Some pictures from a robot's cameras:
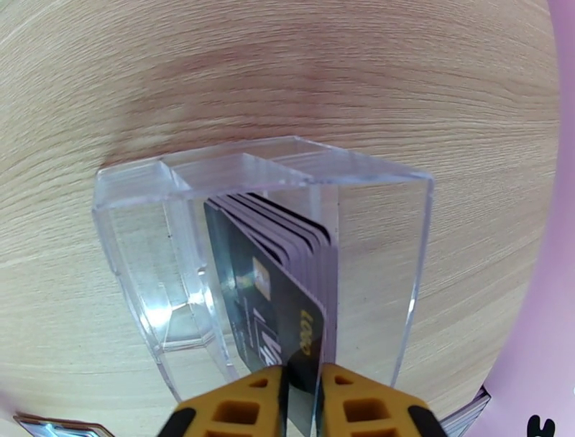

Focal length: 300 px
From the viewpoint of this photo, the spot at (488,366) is 29.8 centimetres away.
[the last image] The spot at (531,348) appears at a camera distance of 28.8 centimetres.
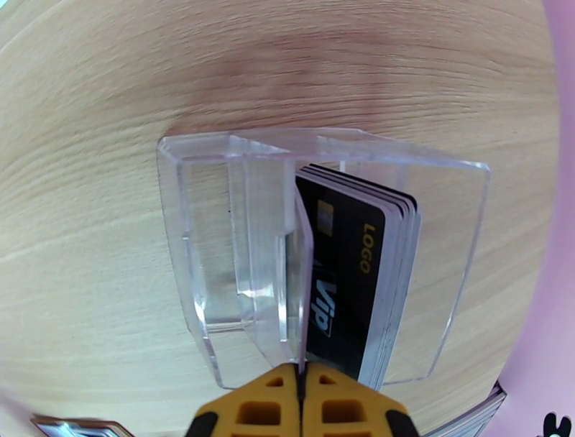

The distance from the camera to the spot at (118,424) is 18.6 centimetres.
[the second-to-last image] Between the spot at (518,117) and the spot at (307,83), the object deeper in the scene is the spot at (518,117).
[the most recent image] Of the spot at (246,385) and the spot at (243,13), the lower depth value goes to the spot at (246,385).
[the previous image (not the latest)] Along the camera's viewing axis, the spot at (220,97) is 11.3 centimetres out.
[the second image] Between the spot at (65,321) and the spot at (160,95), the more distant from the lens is the spot at (65,321).
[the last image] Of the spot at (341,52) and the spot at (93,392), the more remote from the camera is the spot at (93,392).
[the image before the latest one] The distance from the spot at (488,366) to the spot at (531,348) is 7.8 centimetres.
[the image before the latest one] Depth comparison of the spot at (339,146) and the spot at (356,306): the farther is the spot at (356,306).
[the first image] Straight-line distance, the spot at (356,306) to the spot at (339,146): 9.6 centimetres.
